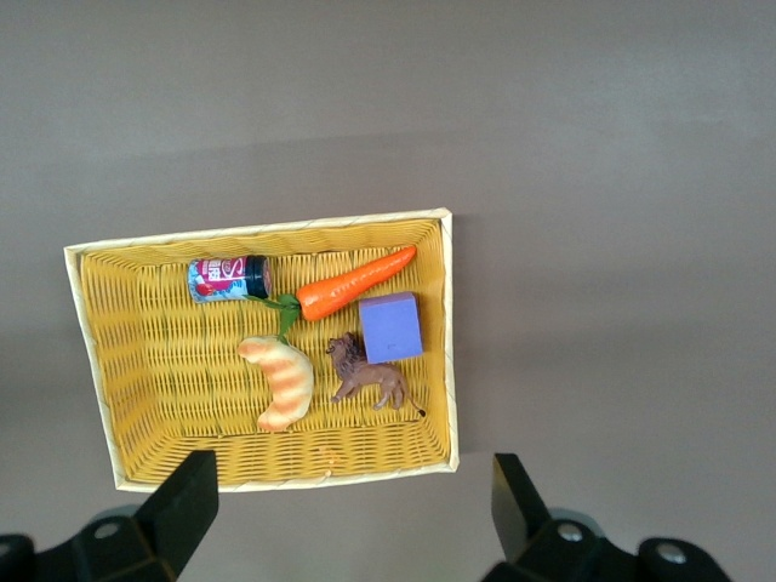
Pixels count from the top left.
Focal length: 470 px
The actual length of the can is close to 8.6 centimetres.
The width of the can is 4.2 centimetres.
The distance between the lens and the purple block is 49.2 centimetres.
